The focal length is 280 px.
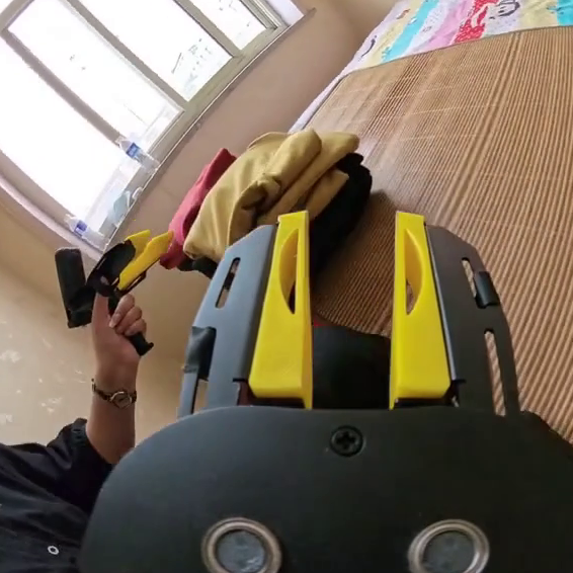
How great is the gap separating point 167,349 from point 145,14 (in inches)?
79.76

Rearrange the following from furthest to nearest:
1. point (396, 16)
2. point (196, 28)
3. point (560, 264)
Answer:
point (196, 28) > point (396, 16) > point (560, 264)

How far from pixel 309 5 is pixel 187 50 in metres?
0.83

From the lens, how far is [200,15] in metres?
1.21

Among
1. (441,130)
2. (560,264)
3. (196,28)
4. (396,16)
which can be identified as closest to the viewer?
(560,264)

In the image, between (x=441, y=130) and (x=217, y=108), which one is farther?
(x=217, y=108)

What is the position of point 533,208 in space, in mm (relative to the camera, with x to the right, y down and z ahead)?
(346, -95, 288)

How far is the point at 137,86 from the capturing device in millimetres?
1273

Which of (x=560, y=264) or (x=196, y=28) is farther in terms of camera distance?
(x=196, y=28)

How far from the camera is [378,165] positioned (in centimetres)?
58.4

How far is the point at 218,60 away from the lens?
4.520 ft

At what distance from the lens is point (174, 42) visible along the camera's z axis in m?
1.24

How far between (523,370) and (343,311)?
30.4 cm

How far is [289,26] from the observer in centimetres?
124.7

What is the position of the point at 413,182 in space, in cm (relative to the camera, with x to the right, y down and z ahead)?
(24.5, -19.7, 48.3)

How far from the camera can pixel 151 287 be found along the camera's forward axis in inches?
60.18

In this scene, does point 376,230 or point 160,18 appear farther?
point 160,18

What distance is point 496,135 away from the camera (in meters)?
0.36

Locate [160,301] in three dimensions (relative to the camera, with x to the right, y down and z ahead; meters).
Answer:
(-0.720, 0.105, 1.581)

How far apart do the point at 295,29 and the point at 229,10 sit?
1.643ft

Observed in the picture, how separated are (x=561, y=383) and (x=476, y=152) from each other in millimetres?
407

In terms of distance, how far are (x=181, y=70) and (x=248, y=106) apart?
0.52 metres

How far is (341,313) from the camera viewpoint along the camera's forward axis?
1.630 ft
